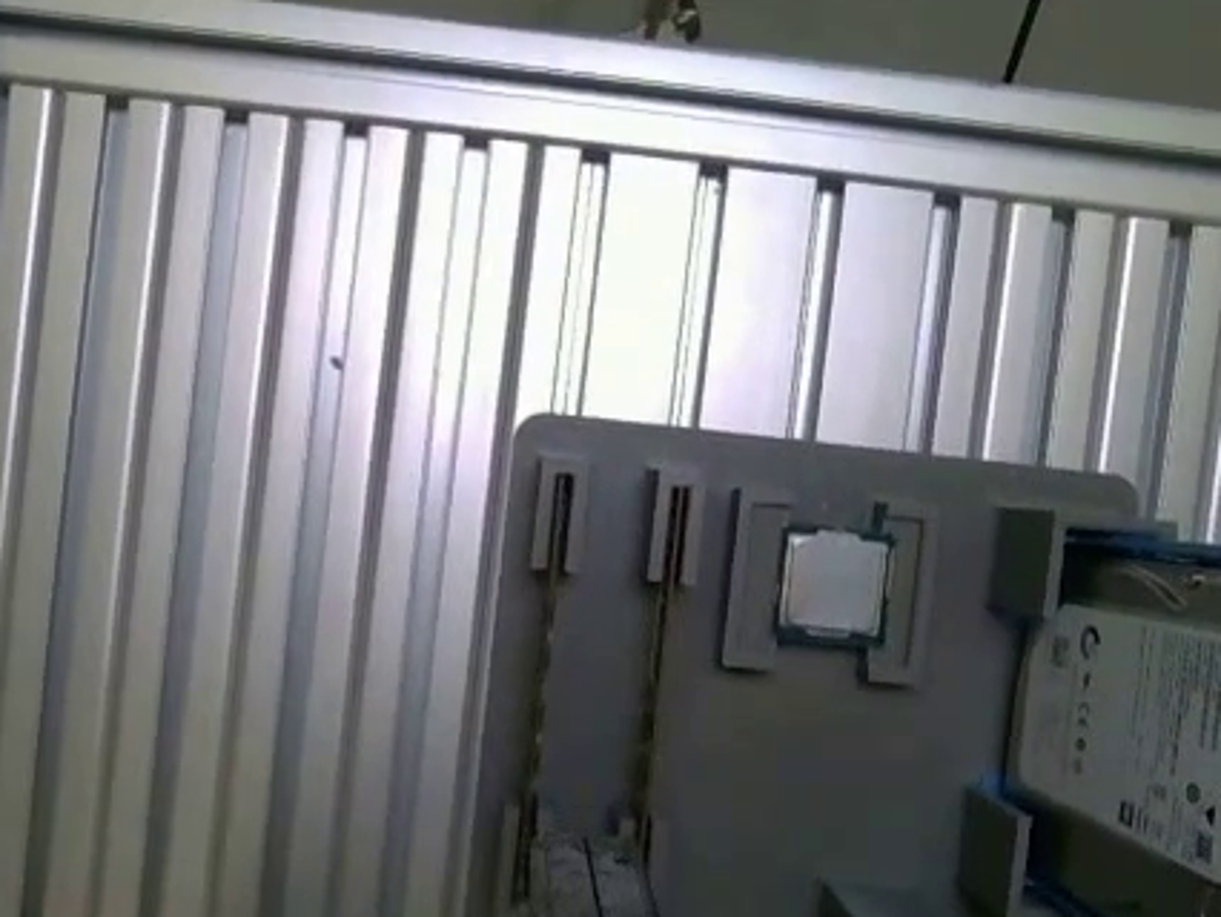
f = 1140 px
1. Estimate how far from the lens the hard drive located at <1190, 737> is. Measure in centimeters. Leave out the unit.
27.9
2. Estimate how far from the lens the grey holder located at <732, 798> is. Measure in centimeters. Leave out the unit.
37.2
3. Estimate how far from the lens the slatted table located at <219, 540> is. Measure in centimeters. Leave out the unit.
37.5
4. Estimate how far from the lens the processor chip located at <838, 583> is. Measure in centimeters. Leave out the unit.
35.9
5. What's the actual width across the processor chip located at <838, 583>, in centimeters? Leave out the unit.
3.4
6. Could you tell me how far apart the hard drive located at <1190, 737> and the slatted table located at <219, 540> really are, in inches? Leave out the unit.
11.3
